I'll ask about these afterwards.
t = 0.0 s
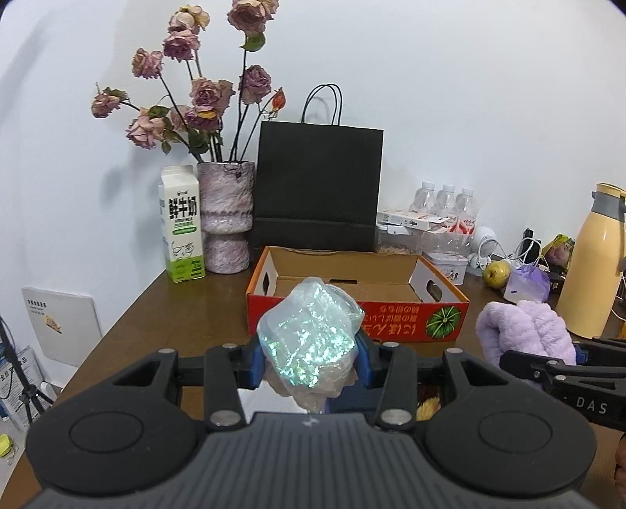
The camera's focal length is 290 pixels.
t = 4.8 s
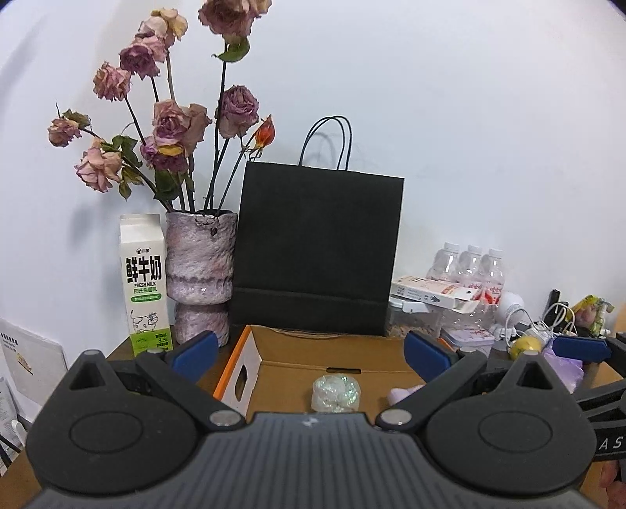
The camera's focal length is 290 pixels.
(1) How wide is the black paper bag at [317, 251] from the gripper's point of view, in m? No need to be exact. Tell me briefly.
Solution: About 0.25 m, judging by the image.
